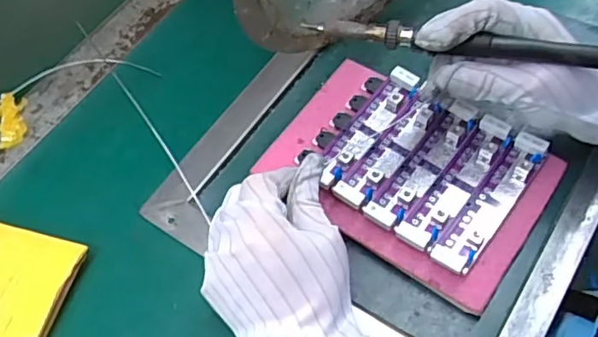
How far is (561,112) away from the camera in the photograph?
0.373 m

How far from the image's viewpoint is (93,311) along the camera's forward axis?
0.420m

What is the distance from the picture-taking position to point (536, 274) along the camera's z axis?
0.399 meters

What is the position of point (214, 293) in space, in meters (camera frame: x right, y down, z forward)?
(-0.051, 0.076, 0.349)

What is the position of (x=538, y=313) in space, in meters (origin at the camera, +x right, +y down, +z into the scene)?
(0.160, 0.096, 0.385)

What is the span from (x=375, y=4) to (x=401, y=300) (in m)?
0.268

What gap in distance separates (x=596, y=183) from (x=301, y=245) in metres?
0.243

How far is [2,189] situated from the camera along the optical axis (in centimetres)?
47.4

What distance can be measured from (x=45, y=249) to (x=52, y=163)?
9.0 centimetres

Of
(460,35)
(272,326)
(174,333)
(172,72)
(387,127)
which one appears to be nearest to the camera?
(272,326)

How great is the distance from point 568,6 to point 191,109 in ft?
1.162

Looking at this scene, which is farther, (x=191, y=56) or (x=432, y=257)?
(x=191, y=56)

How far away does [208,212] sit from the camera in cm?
45.0

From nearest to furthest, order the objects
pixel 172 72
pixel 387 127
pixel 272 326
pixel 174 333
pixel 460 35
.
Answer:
pixel 272 326 → pixel 460 35 → pixel 174 333 → pixel 387 127 → pixel 172 72

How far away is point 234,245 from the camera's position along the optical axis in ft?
1.071

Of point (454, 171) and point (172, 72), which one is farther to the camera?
point (172, 72)

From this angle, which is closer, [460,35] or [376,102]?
[460,35]

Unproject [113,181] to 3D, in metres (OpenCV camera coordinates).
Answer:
(-0.155, 0.011, 0.481)

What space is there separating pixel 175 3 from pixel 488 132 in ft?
1.071

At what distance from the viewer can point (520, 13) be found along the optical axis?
37.1 cm

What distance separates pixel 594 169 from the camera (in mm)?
430

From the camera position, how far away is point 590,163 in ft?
1.415

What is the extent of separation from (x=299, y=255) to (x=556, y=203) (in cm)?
21.3
